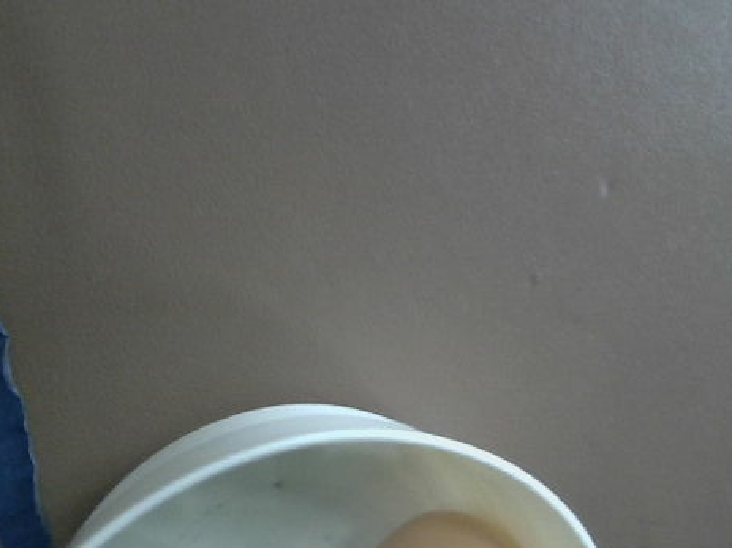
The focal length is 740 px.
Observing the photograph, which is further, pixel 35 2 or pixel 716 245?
pixel 716 245

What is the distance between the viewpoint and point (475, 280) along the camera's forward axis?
0.564ft

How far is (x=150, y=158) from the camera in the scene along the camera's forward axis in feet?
0.478

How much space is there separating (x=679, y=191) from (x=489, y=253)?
54 mm

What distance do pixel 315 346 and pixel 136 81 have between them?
0.066m

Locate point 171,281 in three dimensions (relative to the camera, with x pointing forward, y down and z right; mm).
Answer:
(151, 2, -40)

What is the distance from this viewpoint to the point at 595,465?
0.629ft

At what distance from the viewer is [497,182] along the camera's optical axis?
16.9cm

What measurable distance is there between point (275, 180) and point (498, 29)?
0.060 m

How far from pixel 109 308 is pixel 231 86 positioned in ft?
0.167

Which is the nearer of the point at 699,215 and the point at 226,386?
the point at 226,386

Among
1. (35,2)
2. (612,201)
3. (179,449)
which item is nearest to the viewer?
(35,2)

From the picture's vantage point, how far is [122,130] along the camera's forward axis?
5.64 inches

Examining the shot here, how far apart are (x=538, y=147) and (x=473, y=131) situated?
1.7 cm

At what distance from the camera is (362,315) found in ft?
0.541

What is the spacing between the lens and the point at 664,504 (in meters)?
0.202

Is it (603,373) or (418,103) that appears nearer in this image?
(418,103)

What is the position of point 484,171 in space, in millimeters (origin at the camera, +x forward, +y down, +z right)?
(168, -23, 27)

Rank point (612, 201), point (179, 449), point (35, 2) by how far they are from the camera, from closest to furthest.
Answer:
point (35, 2) < point (179, 449) < point (612, 201)

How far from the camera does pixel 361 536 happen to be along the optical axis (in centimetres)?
17.0

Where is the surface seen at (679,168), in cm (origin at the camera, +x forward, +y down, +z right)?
(18.3, -2.6, 7.8)

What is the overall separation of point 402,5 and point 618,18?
0.176 feet

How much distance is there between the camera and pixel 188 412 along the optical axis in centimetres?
15.7
